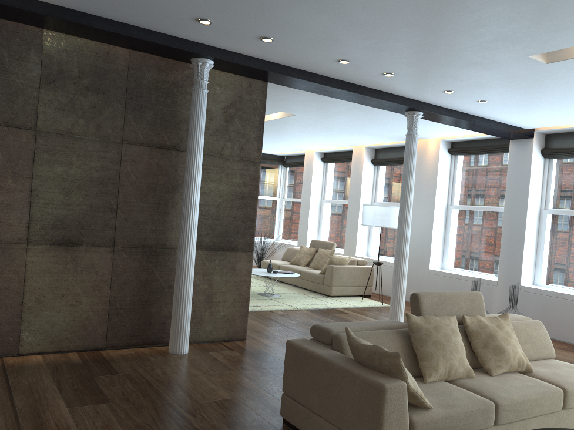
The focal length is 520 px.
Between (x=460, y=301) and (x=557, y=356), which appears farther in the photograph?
(x=557, y=356)

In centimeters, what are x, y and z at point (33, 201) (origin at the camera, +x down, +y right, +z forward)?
(-12, -225, 461)

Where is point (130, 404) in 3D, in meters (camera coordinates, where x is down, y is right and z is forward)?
(1.36, -1.13, 3.74)

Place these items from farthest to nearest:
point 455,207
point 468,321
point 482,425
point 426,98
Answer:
point 455,207
point 426,98
point 468,321
point 482,425

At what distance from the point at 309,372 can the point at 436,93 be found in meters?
3.95

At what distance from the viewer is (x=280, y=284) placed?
1045 centimetres

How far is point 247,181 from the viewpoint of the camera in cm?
574

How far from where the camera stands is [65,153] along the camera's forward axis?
186 inches

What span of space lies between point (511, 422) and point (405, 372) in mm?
1092

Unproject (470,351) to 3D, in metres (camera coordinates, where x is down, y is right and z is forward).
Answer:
(1.06, 1.42, 4.02)

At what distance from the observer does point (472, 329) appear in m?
4.05

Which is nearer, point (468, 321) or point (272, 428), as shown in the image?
point (272, 428)

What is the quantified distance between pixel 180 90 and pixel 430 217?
566 cm

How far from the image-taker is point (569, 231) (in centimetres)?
761

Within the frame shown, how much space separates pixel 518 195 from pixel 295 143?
16.4 ft

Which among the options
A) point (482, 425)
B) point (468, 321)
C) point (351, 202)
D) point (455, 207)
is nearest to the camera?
point (482, 425)

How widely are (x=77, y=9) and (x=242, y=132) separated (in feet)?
6.66

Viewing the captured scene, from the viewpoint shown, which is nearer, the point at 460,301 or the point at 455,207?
the point at 460,301

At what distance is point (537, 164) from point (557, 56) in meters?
3.64

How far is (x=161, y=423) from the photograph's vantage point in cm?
346

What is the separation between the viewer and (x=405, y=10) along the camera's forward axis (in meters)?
3.78

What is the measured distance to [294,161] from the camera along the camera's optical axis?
1387 cm

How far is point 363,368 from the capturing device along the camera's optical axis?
10.1 ft
